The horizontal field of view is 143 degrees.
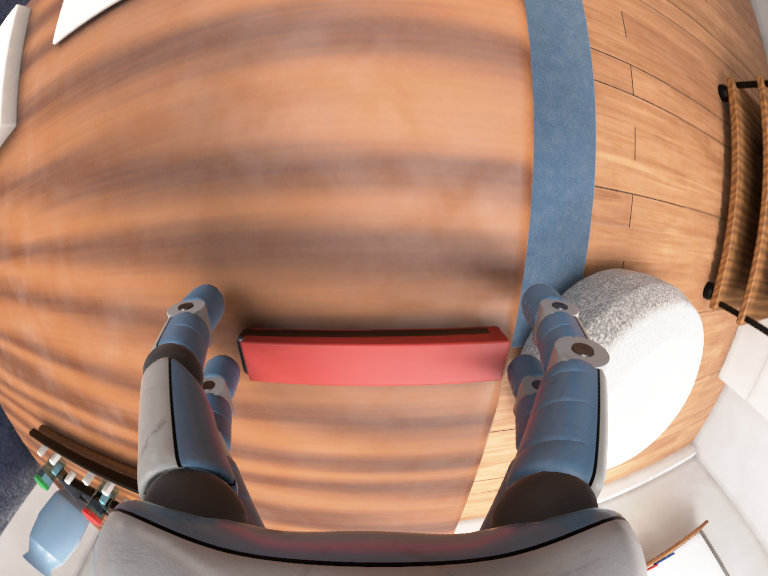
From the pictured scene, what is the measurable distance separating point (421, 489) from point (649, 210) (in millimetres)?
1296

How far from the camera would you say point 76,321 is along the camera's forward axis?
149 millimetres

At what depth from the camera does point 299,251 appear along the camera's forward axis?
0.14 m

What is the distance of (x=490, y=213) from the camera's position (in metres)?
0.13

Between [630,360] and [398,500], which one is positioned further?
[630,360]

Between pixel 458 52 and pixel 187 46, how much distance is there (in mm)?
133

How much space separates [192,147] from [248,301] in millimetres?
83

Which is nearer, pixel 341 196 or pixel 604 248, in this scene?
pixel 341 196

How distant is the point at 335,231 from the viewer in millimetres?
135

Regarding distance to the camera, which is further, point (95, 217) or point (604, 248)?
point (604, 248)

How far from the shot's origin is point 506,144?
4.82 inches

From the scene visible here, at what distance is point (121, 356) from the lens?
6.22 inches

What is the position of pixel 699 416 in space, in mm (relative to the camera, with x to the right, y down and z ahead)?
(2562, 1044, 1392)

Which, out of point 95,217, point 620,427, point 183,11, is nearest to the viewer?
point 183,11

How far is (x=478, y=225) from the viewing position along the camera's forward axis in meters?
0.14

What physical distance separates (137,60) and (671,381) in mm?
1259

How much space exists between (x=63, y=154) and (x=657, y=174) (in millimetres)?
1512

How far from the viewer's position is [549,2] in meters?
0.60

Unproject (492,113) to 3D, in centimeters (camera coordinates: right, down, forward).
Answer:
(4.9, -7.8, 11.7)

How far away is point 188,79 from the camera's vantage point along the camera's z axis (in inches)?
4.15

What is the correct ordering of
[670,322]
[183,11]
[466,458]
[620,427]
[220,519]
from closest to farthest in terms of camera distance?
1. [220,519]
2. [183,11]
3. [466,458]
4. [670,322]
5. [620,427]

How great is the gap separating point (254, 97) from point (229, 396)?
0.439 feet

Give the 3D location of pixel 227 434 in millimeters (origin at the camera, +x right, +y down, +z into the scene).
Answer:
(-58, 54, 95)
